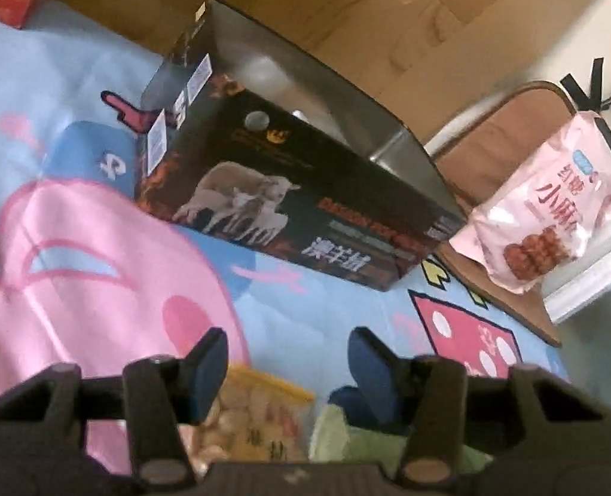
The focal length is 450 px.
Looking from the camera, how much further away is pixel (76, 135) than pixel (3, 122)?
Answer: Approximately 3.1 cm
camera to pixel (303, 310) distance pls
Answer: Approximately 25.4 cm
Estimate the camera's range to pixel (558, 39).
Answer: Approximately 40.5 cm
Camera-to-pixel (394, 134) range?
Answer: Approximately 37.0 cm
